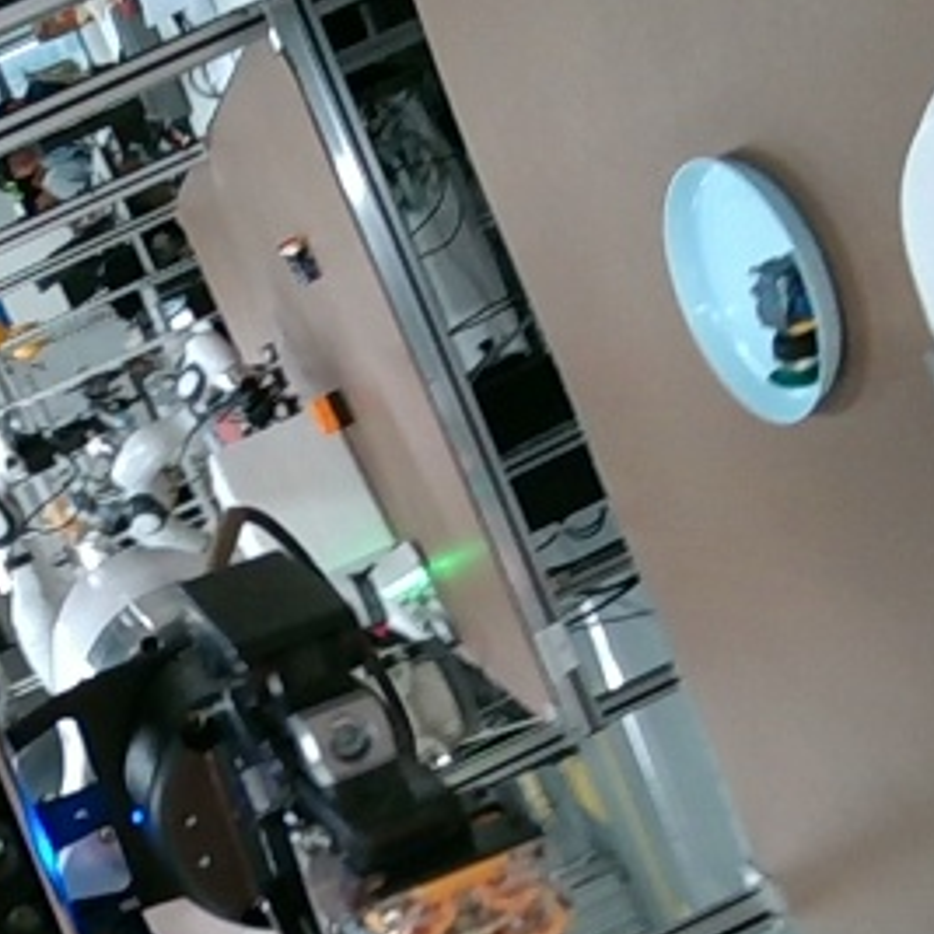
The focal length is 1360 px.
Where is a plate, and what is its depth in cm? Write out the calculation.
Location: (753, 285)
Edges: (704, 160), (805, 413)
Span in the image = √((805 - 704)² + (413 - 160)²) = 272 px
Actual span ≈ 17.9 cm
Distance = focal length × actual span / span in the image = 1360 × 17.9 / 272 = 89.5 cm
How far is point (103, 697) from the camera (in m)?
0.34
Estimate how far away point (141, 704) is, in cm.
33.5
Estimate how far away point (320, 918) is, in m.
0.27
